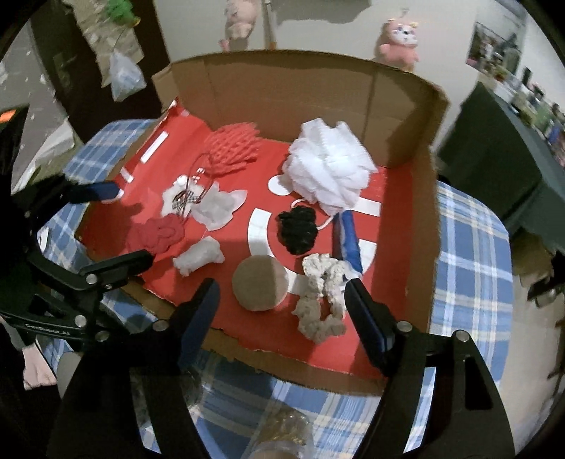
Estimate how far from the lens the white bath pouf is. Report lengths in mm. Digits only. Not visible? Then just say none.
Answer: 202
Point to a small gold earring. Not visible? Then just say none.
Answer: none
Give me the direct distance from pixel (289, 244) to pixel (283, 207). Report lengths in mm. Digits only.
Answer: 54
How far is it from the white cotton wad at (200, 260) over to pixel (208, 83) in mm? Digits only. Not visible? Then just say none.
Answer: 238
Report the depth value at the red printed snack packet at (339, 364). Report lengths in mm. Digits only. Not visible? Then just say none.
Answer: none
